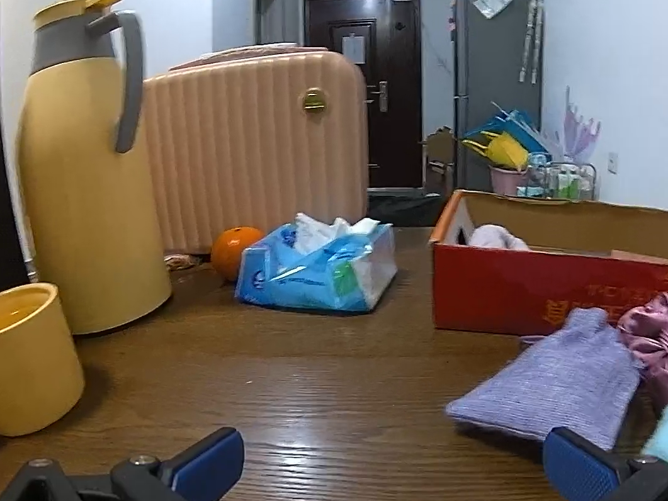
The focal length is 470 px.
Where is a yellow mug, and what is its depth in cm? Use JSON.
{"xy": [13, 361], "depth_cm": 22.5}
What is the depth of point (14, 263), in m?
0.32
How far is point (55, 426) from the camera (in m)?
0.25
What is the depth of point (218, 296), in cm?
44.5
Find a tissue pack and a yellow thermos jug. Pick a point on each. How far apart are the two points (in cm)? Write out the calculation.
Tissue pack: pixel (322, 267), depth ~ 40.3 cm
Yellow thermos jug: pixel (82, 197), depth ~ 32.6 cm
Offset in the image plane ~ 21.0 cm
Depth offset = 40.3 - 32.6 = 7.7 cm
Total distance = sqrt(offset in the image plane**2 + depth offset**2) = sqrt(21.0**2 + 7.7**2) = 22.4 cm
